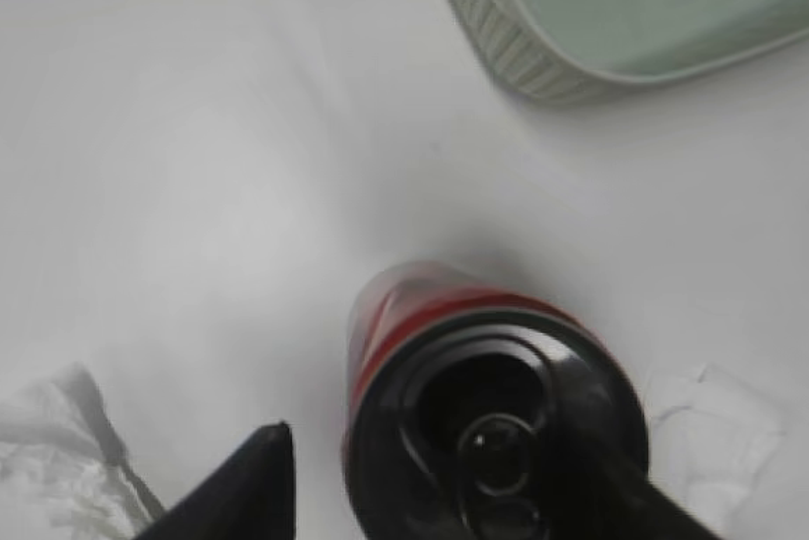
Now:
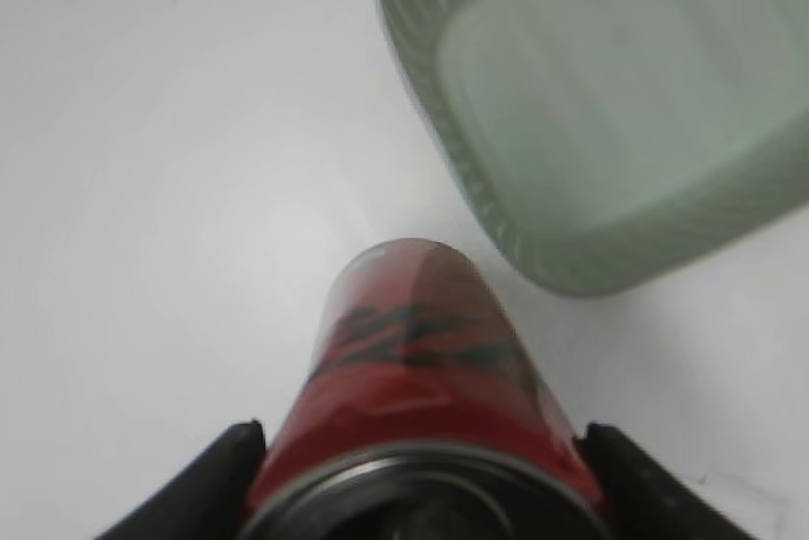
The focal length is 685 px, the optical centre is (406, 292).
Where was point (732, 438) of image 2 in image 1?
[738, 321]
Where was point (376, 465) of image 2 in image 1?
moved
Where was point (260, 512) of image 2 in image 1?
on the gripper
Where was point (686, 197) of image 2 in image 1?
[714, 20]
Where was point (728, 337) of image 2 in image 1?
[745, 199]
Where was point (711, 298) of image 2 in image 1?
[730, 150]
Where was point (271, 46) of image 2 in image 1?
out of view
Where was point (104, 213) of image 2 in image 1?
out of view
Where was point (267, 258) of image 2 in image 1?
[175, 43]
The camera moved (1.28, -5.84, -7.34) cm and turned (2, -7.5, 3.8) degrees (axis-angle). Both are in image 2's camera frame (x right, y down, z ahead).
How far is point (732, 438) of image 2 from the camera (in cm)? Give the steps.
Same point in image 1: (738, 321)
Lens distortion: small
Corrected for the turn = (738, 321) rotated by (-2, 7.5, -3.8) degrees = (860, 321)
Disparity in x = 860 - 732 = 128 px
Pixels from centre = 860 - 406 = 454 px
Depth = (focal length * move right - pixels from centre * move ahead) / disparity = (685 * 1.28 - 454 * (-7.34)) / 128 = (876.8 - (-3332.36)) / 128 = 4209.16 / 128 = 32.9 cm
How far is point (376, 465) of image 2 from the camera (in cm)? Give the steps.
Same point in image 1: it moved, so can't triangulate
Depth by eye ~ 8.3 cm
